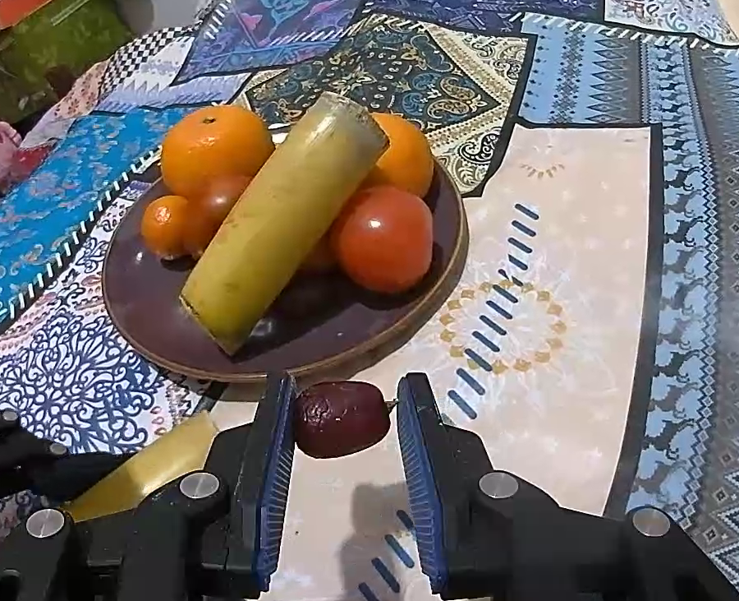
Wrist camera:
Need to know the nearer one: point (296, 459) or point (360, 442). -> Point (360, 442)
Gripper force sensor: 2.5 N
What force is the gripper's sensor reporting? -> 2.5 N
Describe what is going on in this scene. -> A black gripper with blue-lined fingers is around a small dark red fruit above a patterned patchwork cloth. Behind it is a dark plate holding orange and red round fruits, with a yellowish-green cylindrical piece lying across them.
Of the two, point (403, 128) and point (423, 258), which one is farther back? -> Point (403, 128)
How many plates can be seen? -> There is one plate.
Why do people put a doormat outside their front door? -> It lets people wipe dirt and water off their shoes before going inside.
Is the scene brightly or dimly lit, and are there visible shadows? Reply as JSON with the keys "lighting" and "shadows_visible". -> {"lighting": "bright", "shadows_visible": true}
How far back from the lens is point (130, 423)? -> 21.0 centimetres
I need to know which of point (98, 99) and the small dark red fruit @ (337, 422) is farther from the camera. -> Point (98, 99)
